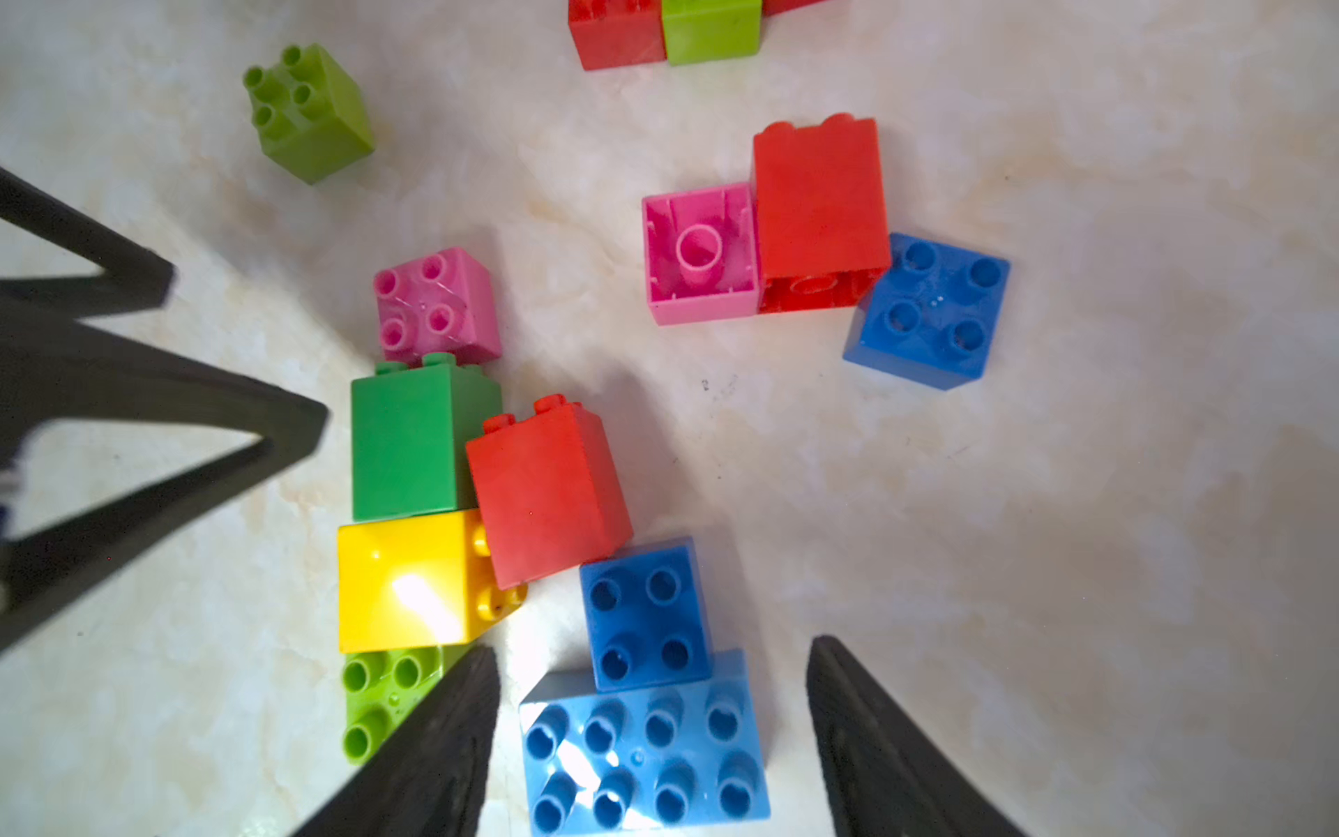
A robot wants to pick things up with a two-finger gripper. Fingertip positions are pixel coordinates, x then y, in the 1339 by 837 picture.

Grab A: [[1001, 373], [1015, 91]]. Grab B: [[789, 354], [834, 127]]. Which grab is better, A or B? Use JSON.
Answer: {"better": "B", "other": "slips"}

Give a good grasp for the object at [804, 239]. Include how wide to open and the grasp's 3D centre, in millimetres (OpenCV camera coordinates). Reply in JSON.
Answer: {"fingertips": [[746, 361], [806, 123]], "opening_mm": 76, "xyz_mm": [40, -48, 149]}

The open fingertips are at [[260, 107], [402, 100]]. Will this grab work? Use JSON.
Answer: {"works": true}

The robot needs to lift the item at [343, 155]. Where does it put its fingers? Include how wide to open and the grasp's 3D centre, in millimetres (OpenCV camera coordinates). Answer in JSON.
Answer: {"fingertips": [[328, 209], [356, 36]], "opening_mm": 69, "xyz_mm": [-120, -102, 182]}

